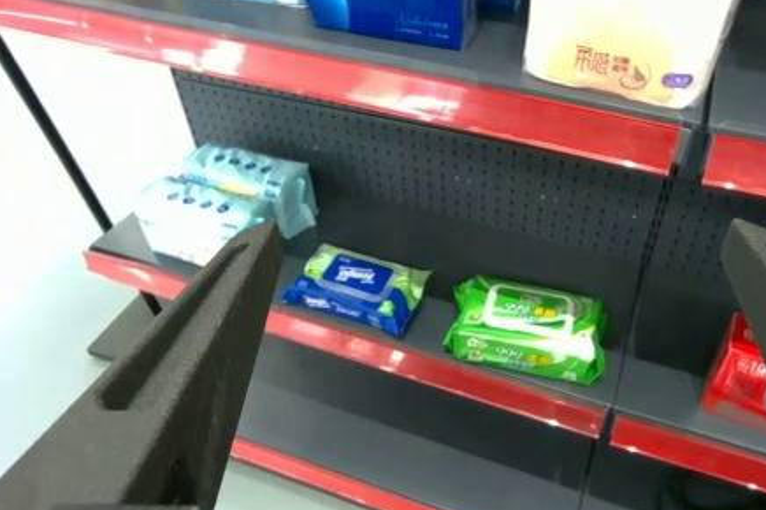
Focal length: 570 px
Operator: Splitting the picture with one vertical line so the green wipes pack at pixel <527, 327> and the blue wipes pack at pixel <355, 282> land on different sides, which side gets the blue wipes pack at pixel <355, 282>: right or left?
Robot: Left.
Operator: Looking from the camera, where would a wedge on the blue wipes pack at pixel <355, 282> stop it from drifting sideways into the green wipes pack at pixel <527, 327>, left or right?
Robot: Right.
